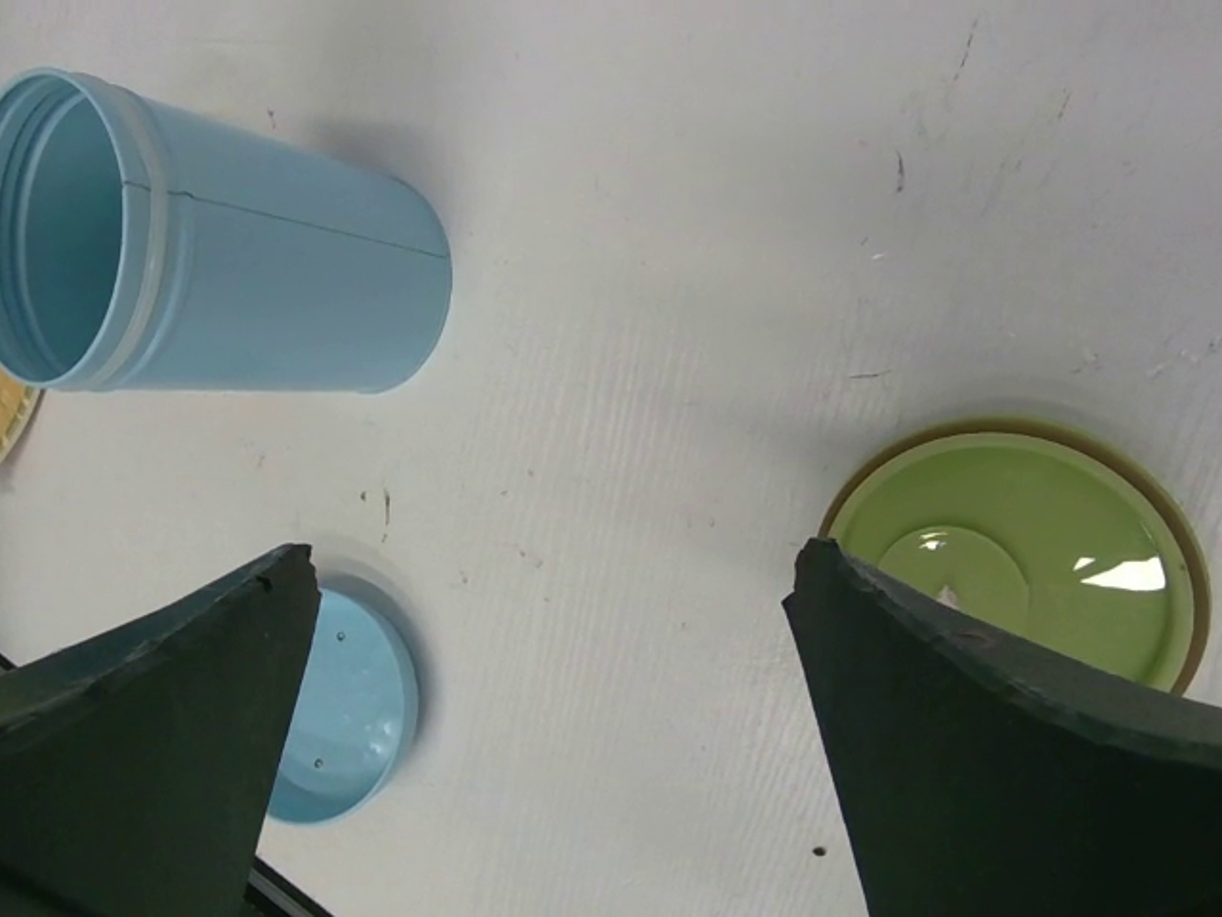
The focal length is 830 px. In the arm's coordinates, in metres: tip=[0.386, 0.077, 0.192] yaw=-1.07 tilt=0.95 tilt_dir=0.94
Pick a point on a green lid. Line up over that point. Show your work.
Green lid: at (993, 511)
Going straight down, the gripper lands at: (805, 494)
Offset right in the image: about 0.063 m
Offset up in the image: about -0.002 m
Image right, in the arm's axes = (cos(yaw), sin(yaw)) = (cos(-1.07), sin(-1.07)) = (0.480, -0.877)
Image up, in the arm's axes = (-sin(yaw), cos(yaw)) = (0.877, 0.480)
Move = offset right * image right + offset up * image up = 0.063 * (0.480, -0.877) + (-0.002) * (0.877, 0.480) = (0.028, -0.056) m
Target = tip + move = (0.386, 0.077) + (0.028, -0.056) = (0.414, 0.021) m
Distance to move = sqrt(0.028^2 + (-0.056)^2) = 0.063 m
Lined up to begin with (within 0.02 m)? 0.063 >= 0.02, so no
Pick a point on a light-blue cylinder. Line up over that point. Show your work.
Light-blue cylinder: at (195, 258)
Going straight down, the gripper lands at: (805, 494)
Offset right in the image: about -0.159 m
Offset up in the image: about 0.079 m
Image right, in the arm's axes = (cos(yaw), sin(yaw)) = (cos(-1.07), sin(-1.07)) = (0.480, -0.877)
Image up, in the arm's axes = (-sin(yaw), cos(yaw)) = (0.877, 0.480)
Move = offset right * image right + offset up * image up = -0.159 * (0.480, -0.877) + 0.079 * (0.877, 0.480) = (-0.007, 0.177) m
Target = tip + move = (0.386, 0.077) + (-0.007, 0.177) = (0.379, 0.254) m
Distance to move = sqrt((-0.007)^2 + 0.177^2) = 0.177 m
Lined up to begin with (within 0.02 m)? 0.177 >= 0.02, so no
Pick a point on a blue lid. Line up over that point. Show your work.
Blue lid: at (352, 730)
Going straight down, the gripper lands at: (805, 494)
Offset right in the image: about -0.220 m
Offset up in the image: about -0.127 m
Image right, in the arm's axes = (cos(yaw), sin(yaw)) = (cos(-1.07), sin(-1.07)) = (0.480, -0.877)
Image up, in the arm's axes = (-sin(yaw), cos(yaw)) = (0.877, 0.480)
Move = offset right * image right + offset up * image up = -0.220 * (0.480, -0.877) + (-0.127) * (0.877, 0.480) = (-0.217, 0.132) m
Target = tip + move = (0.386, 0.077) + (-0.217, 0.132) = (0.169, 0.209) m
Distance to move = sqrt((-0.217)^2 + 0.132^2) = 0.254 m
Lined up to begin with (within 0.02 m)? 0.254 >= 0.02, so no
